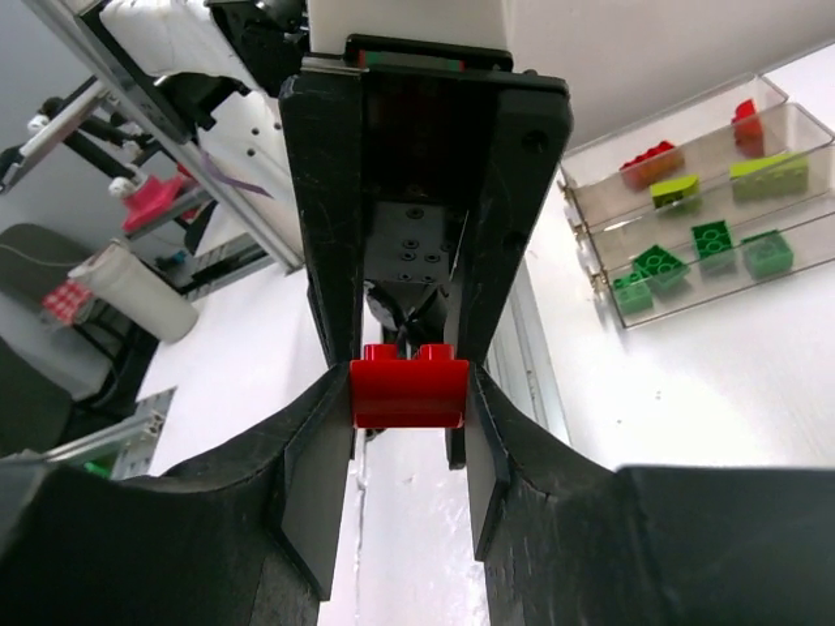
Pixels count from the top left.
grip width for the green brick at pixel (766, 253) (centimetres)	3.9
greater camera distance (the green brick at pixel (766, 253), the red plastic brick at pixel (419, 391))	green brick
